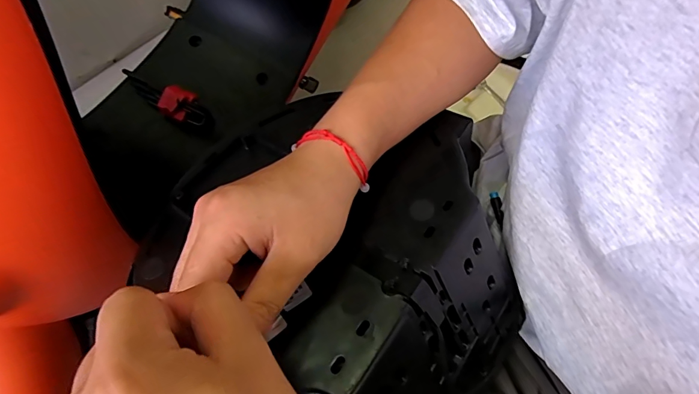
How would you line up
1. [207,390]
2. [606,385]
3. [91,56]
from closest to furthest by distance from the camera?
[207,390]
[606,385]
[91,56]

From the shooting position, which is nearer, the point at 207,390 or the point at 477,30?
the point at 207,390

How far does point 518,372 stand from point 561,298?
0.352 ft

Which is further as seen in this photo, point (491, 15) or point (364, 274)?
point (491, 15)

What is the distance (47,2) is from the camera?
94.5cm

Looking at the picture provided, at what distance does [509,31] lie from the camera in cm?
30.0

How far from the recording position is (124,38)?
1164 mm

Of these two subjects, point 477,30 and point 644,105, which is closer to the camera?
point 644,105

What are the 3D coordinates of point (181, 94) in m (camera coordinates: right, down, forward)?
(-0.278, -0.169, 0.681)

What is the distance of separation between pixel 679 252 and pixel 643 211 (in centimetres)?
2.9

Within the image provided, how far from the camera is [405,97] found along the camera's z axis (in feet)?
0.89

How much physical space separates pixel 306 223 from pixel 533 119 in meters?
0.18

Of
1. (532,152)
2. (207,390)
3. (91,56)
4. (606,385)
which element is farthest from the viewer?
(91,56)

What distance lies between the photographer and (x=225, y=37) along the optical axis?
0.77m

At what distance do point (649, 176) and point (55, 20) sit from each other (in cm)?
122.5

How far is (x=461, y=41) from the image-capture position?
294mm

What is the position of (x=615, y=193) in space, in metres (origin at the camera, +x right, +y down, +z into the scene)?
(0.152, -0.002, 0.236)

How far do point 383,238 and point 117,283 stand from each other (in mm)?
315

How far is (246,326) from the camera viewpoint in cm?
15.7

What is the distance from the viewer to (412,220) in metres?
0.27

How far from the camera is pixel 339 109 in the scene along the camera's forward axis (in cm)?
26.5

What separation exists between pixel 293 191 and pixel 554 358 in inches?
8.66

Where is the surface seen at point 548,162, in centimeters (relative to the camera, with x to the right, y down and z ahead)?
(13.8, -2.4, 28.4)
